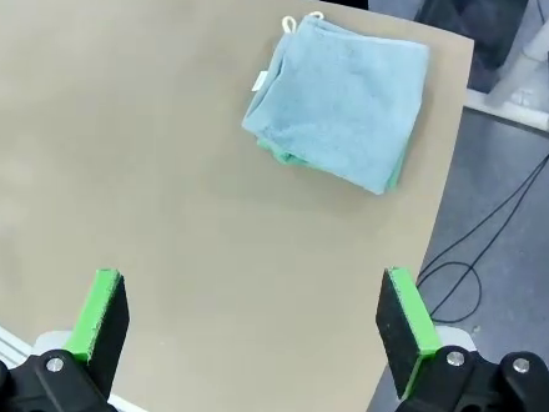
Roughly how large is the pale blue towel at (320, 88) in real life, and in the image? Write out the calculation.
True size: about 18.5 cm
Endpoints: (269, 69), (413, 124)
Size in pixels = sqrt((413 - 269)^2 + (124 - 69)^2) = 154 px
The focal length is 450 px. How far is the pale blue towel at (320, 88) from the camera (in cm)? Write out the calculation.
Depth = focal length * true size / size in pixels = 450 * 18.5 / 154 = 54.1 cm
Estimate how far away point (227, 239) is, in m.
0.559
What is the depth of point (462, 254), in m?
1.279
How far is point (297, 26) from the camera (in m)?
0.578
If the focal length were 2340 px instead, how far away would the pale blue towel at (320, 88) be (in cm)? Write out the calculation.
Depth = focal length * true size / size in pixels = 2340 * 18.5 / 154 = 281.1 cm
